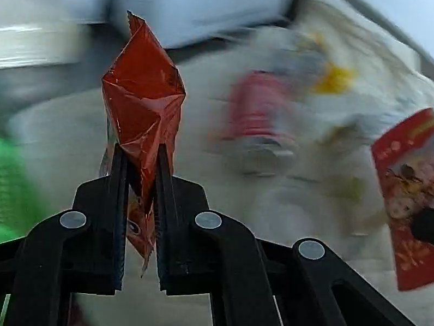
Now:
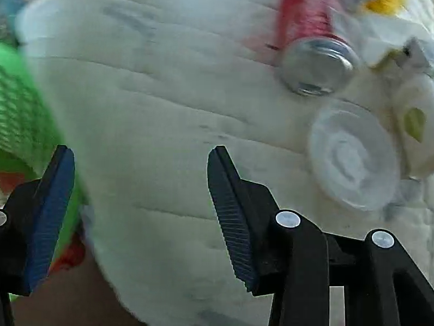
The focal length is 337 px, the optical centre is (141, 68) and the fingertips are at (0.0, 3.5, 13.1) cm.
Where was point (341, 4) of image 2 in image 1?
[283, 96]
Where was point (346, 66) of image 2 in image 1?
[285, 156]
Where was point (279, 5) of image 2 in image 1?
[232, 98]
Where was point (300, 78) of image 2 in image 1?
[245, 168]
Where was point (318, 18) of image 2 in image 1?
[256, 116]
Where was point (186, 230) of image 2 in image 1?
[152, 289]
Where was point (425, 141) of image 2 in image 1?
[366, 203]
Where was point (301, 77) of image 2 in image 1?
[246, 167]
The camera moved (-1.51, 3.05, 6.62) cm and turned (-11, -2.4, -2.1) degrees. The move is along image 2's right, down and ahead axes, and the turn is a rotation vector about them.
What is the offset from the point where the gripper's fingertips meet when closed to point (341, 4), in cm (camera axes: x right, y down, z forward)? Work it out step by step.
Match in image 1: (283, 96)
Lens distortion: too large to triangulate
Estimated depth ≈ 25.3 cm
Right of the camera ≈ 17.5 cm
Down from the camera ≈ -5.6 cm
Offset = (right, down, depth) - fingertips = (17.5, -5.6, 25.3) - (0.0, 3.5, 13.1) = (17.5, -9.1, 12.2) cm
Between the fingers? no
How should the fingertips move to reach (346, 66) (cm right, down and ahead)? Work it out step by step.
Match in image 1: (285, 156)
Lens distortion: too large to triangulate
Estimated depth ≈ 21.7 cm
Right of the camera ≈ 15.3 cm
Down from the camera ≈ -0.1 cm
Offset = (right, down, depth) - fingertips = (15.3, -0.1, 21.7) - (0.0, 3.5, 13.1) = (15.3, -3.6, 8.6) cm
Between the fingers? no
